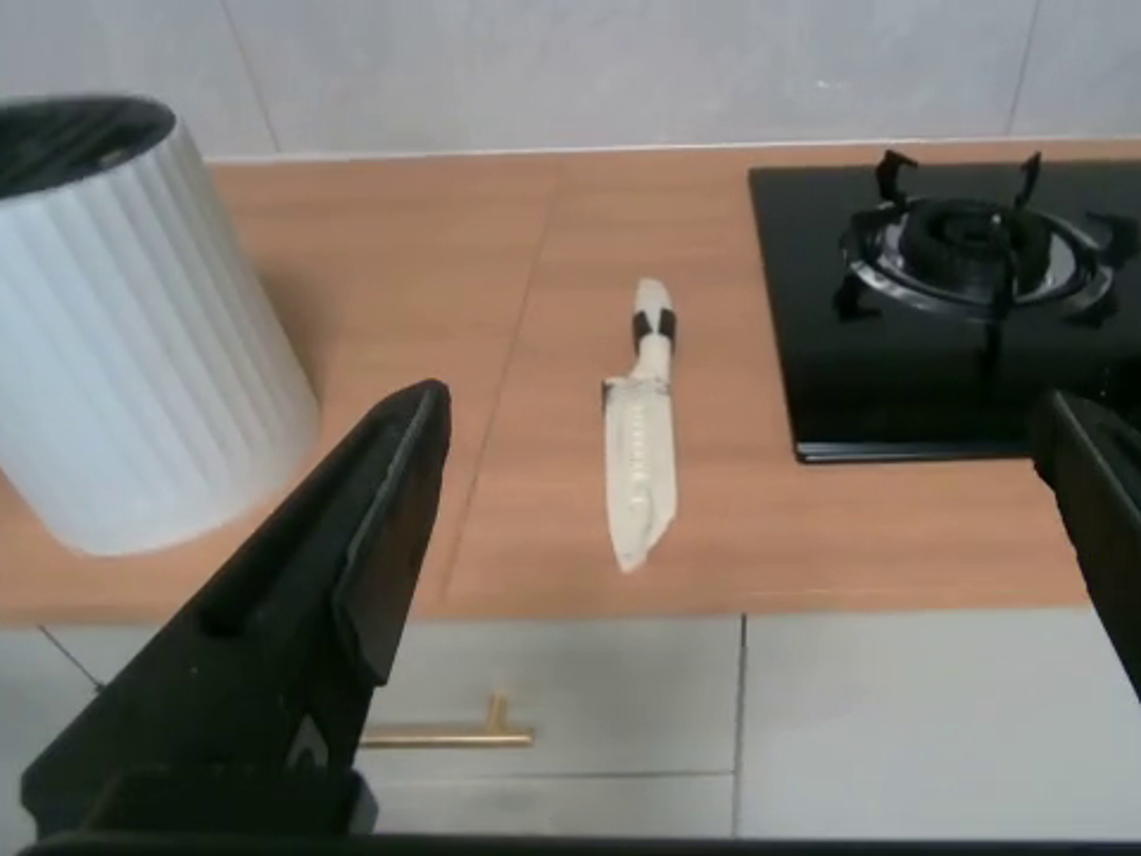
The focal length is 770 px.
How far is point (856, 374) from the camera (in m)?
0.508
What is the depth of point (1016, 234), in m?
0.603
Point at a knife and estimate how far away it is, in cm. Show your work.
Position in the image: (643, 429)
Opposite edges: (604, 425), (673, 425)
Apparent size = 673 - 604 = 69 px
Physical size ~ 4.1 cm
Distance from the camera = focal length * physical size / apparent size = 770 * 4.1 / 69 = 45.8 cm
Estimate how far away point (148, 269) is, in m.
0.351
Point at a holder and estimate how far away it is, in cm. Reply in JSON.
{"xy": [103, 310], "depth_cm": 33.7}
